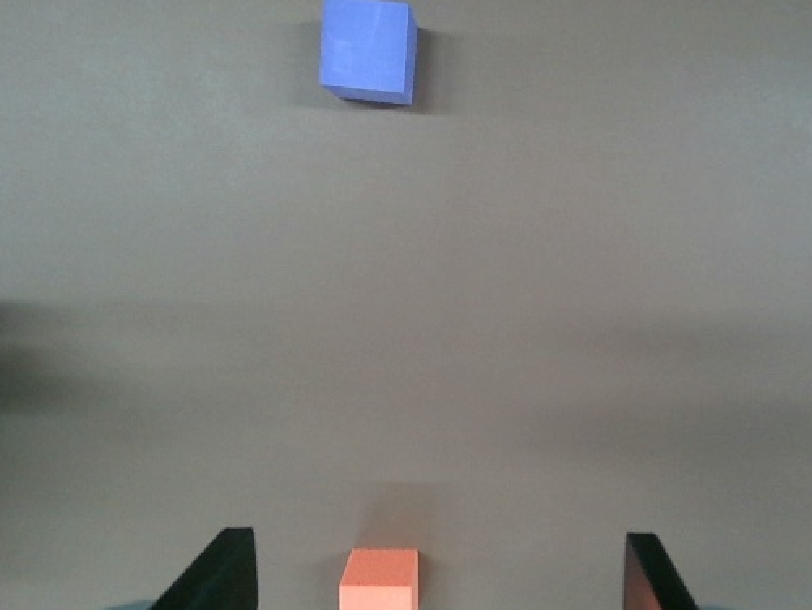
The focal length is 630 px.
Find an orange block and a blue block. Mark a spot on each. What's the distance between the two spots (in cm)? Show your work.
Orange block: pixel (380, 576), depth: about 53.4 cm
Blue block: pixel (370, 36), depth: about 43.6 cm
Difference across the image: about 41.8 cm
Depth difference = 53.4 - 43.6 = 9.8 cm
Distance = sqrt(difference across the image^2 + depth difference^2) = sqrt(41.8^2 + 9.8^2) = 42.9 cm
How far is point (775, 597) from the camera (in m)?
0.594
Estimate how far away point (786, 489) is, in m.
0.572
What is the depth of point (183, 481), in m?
0.555
